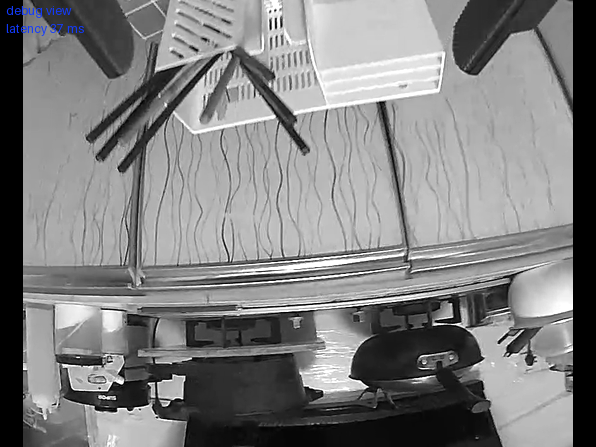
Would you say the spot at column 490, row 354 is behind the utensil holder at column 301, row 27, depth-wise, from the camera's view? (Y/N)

Y

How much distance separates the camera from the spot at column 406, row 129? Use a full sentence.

In this image, the depth of the spot at column 406, row 129 is roughly 0.673 meters.

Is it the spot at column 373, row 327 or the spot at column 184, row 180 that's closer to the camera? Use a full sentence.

Comparing the spot at column 373, row 327 and the spot at column 184, row 180, the smaller distance from the camera belongs to the spot at column 184, row 180.

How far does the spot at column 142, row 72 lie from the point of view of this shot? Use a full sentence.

Along the camera's viewing axis, the spot at column 142, row 72 is 0.708 meters out.

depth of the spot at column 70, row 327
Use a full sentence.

The depth of the spot at column 70, row 327 is 0.645 meters.

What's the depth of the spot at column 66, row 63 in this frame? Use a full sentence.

Seen from the camera, the spot at column 66, row 63 lies at a depth of 0.728 meters.

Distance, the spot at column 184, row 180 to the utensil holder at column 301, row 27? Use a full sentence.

A string stretched from the spot at column 184, row 180 to the utensil holder at column 301, row 27 would measure 0.435 meters.

